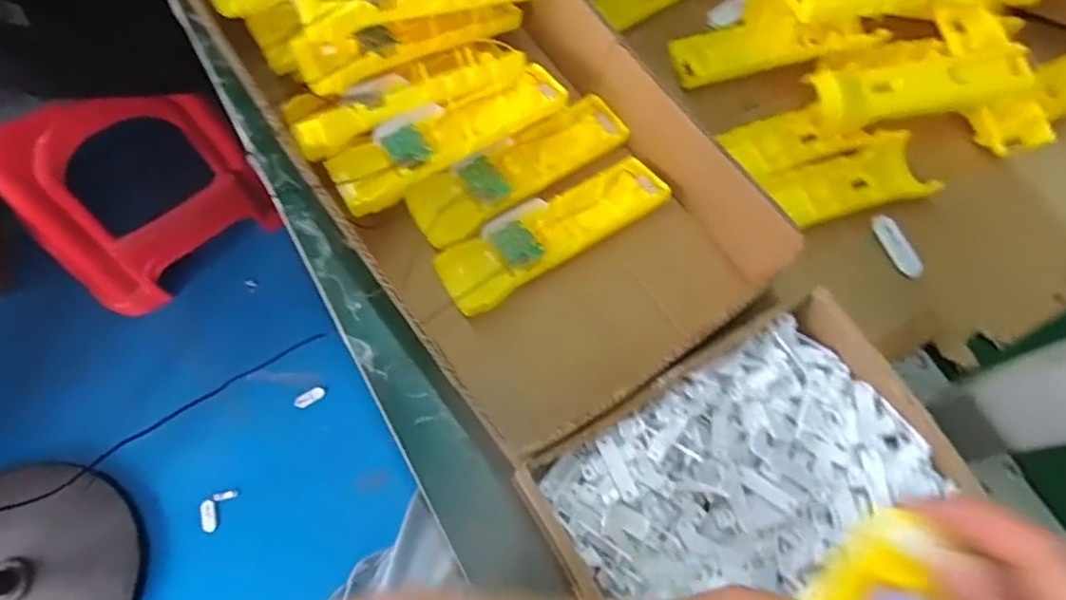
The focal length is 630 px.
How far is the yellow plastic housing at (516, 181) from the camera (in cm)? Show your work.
Endpoints: (415, 224), (619, 117)
Actual size ≈ 16.2 cm
Apparent size = √((619 − 415)² + (224 − 117)²) = 230 px
Depth = focal length × actual size ÷ apparent size = 630 × 16.2 ÷ 230 = 44.4 cm
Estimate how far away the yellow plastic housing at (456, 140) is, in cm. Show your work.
Endpoints: (339, 195), (550, 73)
Actual size ≈ 16.8 cm
Apparent size = √((550 − 339)² + (195 − 73)²) = 244 px
Depth = focal length × actual size ÷ apparent size = 630 × 16.8 ÷ 244 = 43.4 cm
